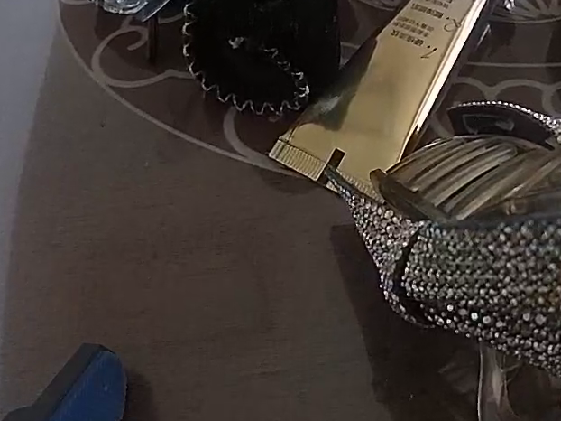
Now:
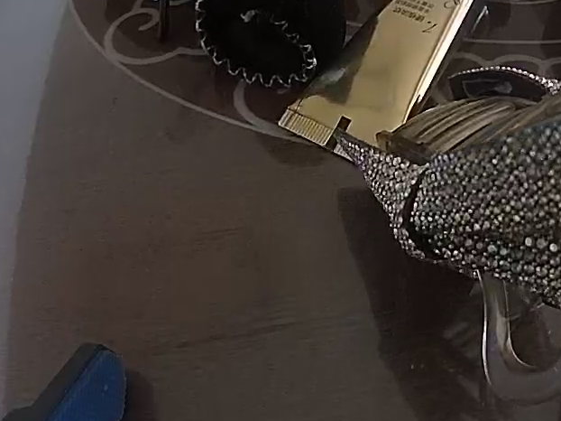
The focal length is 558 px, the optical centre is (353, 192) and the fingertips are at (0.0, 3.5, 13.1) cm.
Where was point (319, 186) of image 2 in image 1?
[313, 216]
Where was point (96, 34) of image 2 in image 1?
[83, 53]
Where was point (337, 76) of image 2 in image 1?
[331, 104]
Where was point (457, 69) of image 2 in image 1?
[458, 97]
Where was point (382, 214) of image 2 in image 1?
[374, 268]
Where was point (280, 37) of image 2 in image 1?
[270, 64]
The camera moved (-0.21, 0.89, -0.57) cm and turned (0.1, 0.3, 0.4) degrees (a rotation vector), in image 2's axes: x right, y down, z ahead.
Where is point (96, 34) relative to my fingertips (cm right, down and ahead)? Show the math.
Match in image 1: (83, 53)
Lens distortion: too large to triangulate
Estimated depth ≈ 18.0 cm
Right of the camera ≈ -9.3 cm
Down from the camera ≈ -5.7 cm
Offset = (right, down, depth) − fingertips = (-9.3, -5.7, 18.0) − (0.0, 3.5, 13.1) = (-9.3, -9.2, 4.9) cm
Between the fingers? no
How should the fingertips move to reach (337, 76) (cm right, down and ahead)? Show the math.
Match in image 1: (331, 104)
Lens distortion: small
Corrected for the turn = (331, 104) rotated by (-0.1, -0.3, -0.4) degrees = (327, 105)
Disparity in y = 105 − 76 = 29 px
Pixels from centre = 105 − 192 = -87 px
Depth = (focal length × move down − pixels from centre × move ahead) ÷ disparity = (558 × 0.89 − (-87) × (-0.57)) ÷ 29 = (496.62 − 49.59) ÷ 29 = 447.03 ÷ 29 = 15.4 cm
Right of the camera = (x − centre x) × depth ÷ focal length = (337 − 353) × 15.4 ÷ 558 = -0.4 cm
Down from the camera = (y − centre y) × depth ÷ focal length = (76 − 192) × 15.4 ÷ 558 = -3.2 cm
Offset = (right, down, depth) − fingertips = (-0.4, -3.2, 15.4) − (0.0, 3.5, 13.1) = (-0.4, -6.7, 2.3) cm
Between the fingers? no
